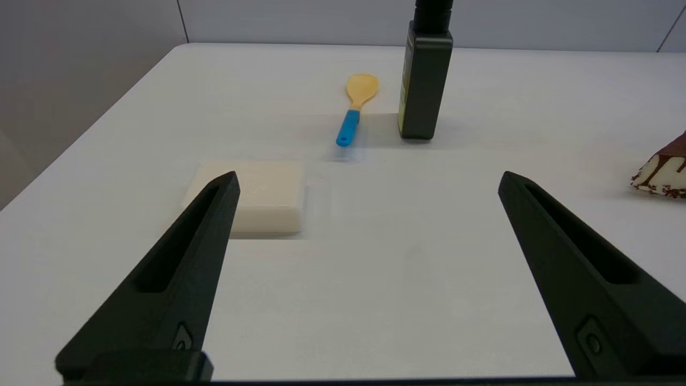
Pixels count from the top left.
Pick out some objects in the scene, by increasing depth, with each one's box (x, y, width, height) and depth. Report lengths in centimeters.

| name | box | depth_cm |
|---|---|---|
| white rectangular block | [182, 161, 122, 73] | 24.7 |
| black bottle | [398, 0, 55, 139] | 29.7 |
| yellow and blue spoon | [336, 74, 43, 73] | 44.5 |

